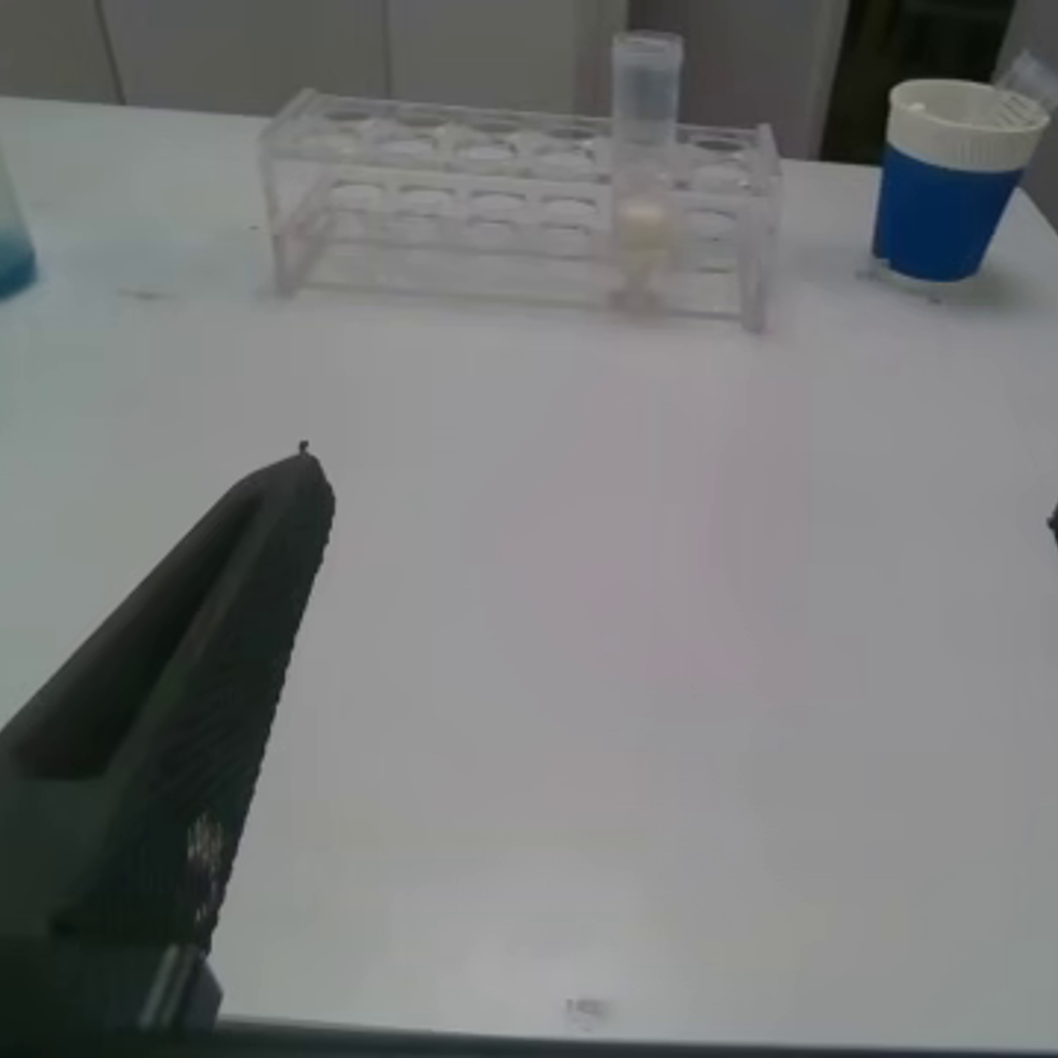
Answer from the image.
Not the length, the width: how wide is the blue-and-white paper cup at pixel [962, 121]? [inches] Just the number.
2.5
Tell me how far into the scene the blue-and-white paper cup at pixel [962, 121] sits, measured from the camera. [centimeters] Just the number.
49.1
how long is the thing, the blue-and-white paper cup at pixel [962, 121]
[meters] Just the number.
0.100
